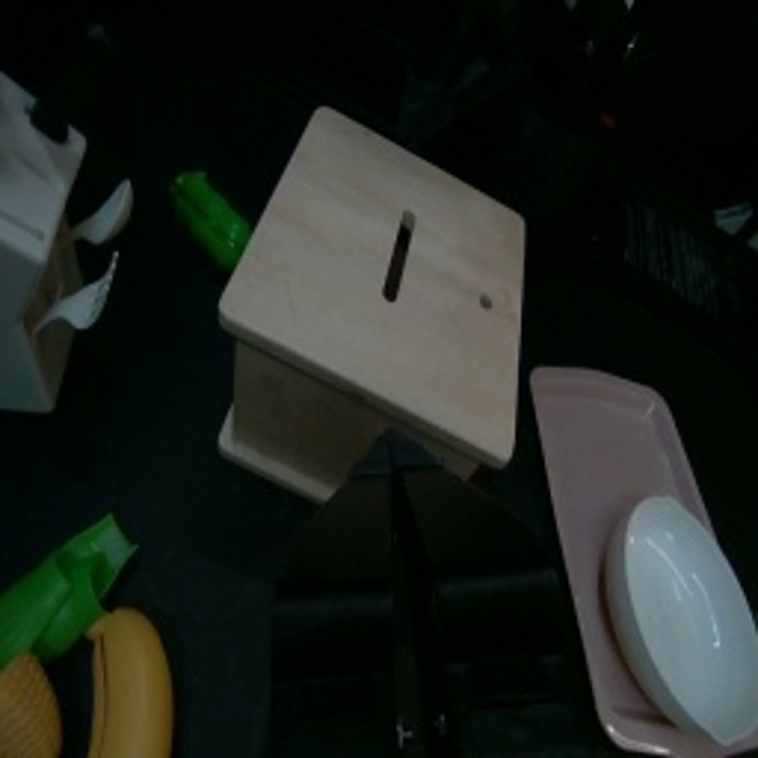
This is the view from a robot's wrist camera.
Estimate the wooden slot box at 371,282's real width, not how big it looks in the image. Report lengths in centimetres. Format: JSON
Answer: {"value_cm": 14.8}
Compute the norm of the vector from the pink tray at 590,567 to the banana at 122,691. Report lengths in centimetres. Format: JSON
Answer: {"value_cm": 29.2}
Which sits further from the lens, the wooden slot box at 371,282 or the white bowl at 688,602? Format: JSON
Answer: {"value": "white bowl"}
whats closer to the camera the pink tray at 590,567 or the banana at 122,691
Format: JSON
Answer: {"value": "banana"}
